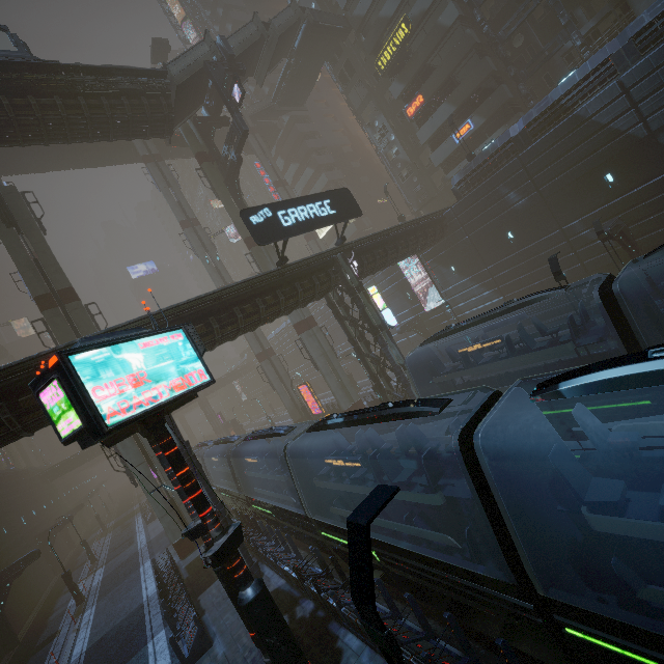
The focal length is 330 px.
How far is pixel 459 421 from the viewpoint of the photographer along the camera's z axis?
802 cm

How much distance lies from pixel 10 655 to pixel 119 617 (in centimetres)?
1158

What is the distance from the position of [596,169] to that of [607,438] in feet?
75.6

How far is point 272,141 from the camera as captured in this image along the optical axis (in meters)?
55.2

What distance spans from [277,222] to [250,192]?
226ft

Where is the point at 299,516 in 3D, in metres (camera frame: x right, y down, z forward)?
(-1.31, 7.38, 13.30)

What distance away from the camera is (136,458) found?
2128 cm

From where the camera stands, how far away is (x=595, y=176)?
21.2 meters

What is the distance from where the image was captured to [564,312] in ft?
84.6

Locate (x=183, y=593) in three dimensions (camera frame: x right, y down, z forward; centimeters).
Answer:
(-680, 1197, 1516)

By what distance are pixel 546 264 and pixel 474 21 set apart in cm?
2612

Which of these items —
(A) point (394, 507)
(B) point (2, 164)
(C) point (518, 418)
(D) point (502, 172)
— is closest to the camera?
(C) point (518, 418)

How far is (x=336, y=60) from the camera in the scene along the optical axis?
140 ft

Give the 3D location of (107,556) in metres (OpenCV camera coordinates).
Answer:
(-21.90, 21.90, 32.38)

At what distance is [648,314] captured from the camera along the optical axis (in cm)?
938

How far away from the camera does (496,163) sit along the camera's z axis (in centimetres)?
2506

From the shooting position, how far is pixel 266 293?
59.7 ft

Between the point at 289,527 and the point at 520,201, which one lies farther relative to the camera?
the point at 520,201

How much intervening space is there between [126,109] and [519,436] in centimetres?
3007

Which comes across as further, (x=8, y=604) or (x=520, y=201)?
(x=8, y=604)

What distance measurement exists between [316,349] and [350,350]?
1490 centimetres

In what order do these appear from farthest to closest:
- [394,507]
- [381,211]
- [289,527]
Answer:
1. [381,211]
2. [289,527]
3. [394,507]

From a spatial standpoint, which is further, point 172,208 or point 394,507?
point 172,208
